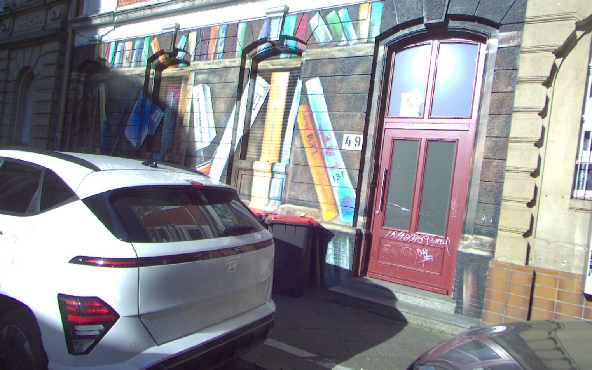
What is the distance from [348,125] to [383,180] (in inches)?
36.9

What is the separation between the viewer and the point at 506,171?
4.71 metres

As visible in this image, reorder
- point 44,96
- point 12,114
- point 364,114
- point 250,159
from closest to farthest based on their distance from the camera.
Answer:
point 364,114
point 250,159
point 44,96
point 12,114

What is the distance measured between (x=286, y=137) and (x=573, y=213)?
4.13 metres

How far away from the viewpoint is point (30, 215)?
2346 mm

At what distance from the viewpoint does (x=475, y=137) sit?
5.17m

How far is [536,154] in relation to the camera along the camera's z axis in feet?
14.4

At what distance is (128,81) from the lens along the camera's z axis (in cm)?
843

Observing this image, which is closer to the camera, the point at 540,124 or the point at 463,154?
the point at 540,124

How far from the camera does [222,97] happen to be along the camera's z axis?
7.08 meters

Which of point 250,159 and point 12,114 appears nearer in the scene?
point 250,159

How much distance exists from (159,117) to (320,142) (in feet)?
13.6

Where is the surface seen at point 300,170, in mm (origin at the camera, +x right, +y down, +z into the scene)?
(61, -221, 6118)

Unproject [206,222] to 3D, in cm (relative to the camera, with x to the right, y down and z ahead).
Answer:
(-59, 24, 253)

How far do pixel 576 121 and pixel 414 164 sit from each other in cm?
192

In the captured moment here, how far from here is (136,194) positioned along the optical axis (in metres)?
2.33

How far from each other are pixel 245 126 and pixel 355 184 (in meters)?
2.46

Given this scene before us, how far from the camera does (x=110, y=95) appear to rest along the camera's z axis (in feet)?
28.7

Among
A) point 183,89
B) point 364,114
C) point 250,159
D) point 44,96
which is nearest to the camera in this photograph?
point 364,114

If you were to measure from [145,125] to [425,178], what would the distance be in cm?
591

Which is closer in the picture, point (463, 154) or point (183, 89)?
point (463, 154)

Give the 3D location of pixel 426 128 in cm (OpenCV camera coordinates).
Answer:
(184, -77, 551)

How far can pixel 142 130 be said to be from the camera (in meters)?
8.28
